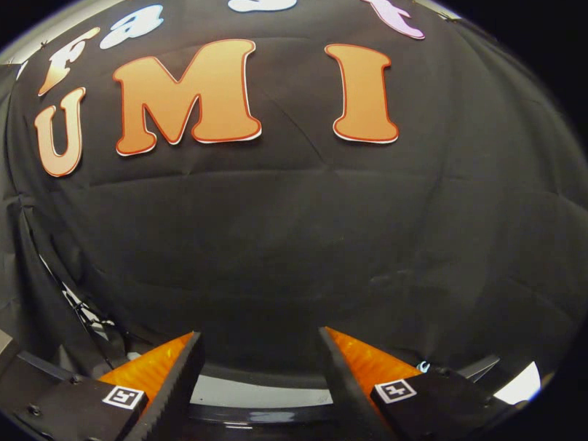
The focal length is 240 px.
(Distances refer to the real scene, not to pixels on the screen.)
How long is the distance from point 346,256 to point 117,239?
2.175 ft

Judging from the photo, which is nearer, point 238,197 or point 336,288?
point 238,197

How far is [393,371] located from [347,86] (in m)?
0.561

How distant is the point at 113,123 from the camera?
1.425 feet

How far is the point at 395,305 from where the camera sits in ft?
2.199

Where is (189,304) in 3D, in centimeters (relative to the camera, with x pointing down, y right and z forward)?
(30.8, -33.1, 66.7)

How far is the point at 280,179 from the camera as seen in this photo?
515 mm

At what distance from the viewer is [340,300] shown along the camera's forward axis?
0.652m

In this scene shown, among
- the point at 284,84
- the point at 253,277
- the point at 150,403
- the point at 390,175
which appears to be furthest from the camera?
the point at 253,277

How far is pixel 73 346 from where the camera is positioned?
0.523 m

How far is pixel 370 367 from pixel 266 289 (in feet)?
1.867

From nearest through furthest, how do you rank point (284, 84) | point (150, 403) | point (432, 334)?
point (150, 403) < point (284, 84) < point (432, 334)

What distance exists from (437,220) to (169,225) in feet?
2.323

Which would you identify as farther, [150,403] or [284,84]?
[284,84]

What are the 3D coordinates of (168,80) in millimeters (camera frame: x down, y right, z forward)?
(-393, -270, 409)

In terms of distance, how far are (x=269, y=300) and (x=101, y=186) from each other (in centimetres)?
62.0

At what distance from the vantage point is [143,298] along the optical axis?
26.53 inches

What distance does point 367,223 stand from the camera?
0.558 metres

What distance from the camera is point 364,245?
1.908 feet

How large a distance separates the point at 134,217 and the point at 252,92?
1.554 ft

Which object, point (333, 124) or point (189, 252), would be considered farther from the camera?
point (189, 252)

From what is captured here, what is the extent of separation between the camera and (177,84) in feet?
1.364

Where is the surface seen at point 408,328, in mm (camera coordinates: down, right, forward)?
(430, 438, 716)
